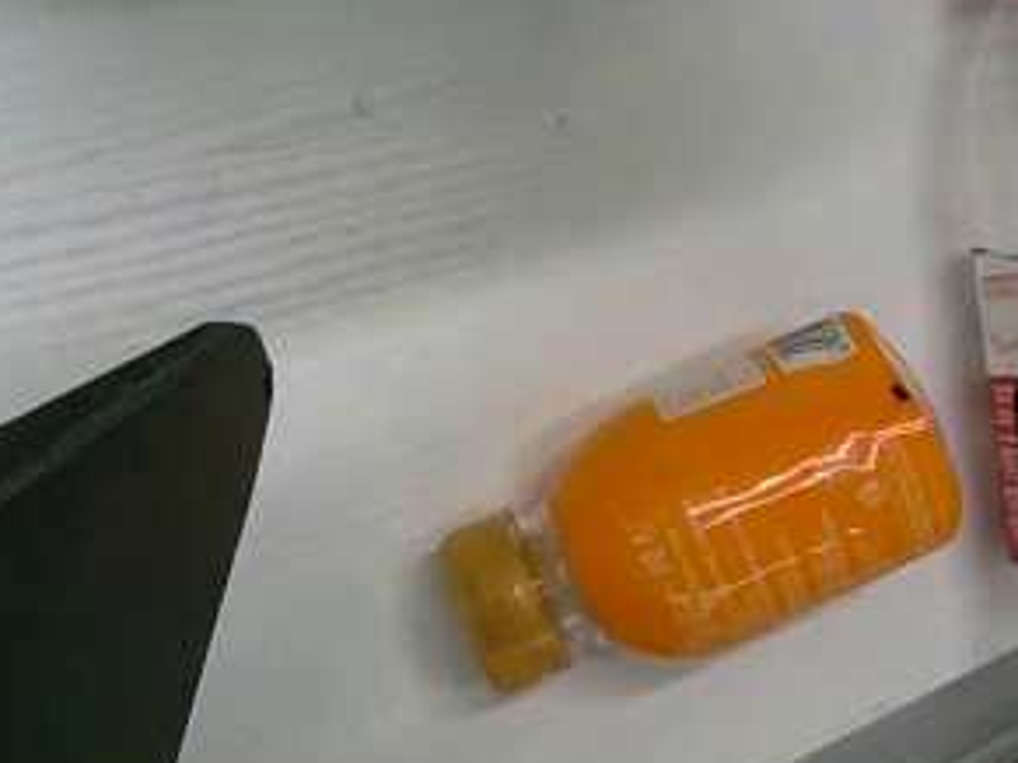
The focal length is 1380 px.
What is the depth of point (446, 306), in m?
0.345
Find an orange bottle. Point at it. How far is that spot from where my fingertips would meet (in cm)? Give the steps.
Where the fingertips would meet: at (634, 360), depth ≈ 14.9 cm
Orange bottle: at (774, 474), depth ≈ 30.9 cm
Forward = object depth − fingertip depth = 30.9 − 14.9 = 16.0 cm
Right of the fingertips ≈ 2.6 cm
Down from the fingertips ≈ 4.3 cm
Distance = √(forward² + right² + down²) = √(16.0² + 2.6² + 4.3²) = 16.8 cm
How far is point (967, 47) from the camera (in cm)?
42.6
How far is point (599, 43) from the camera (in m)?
0.371
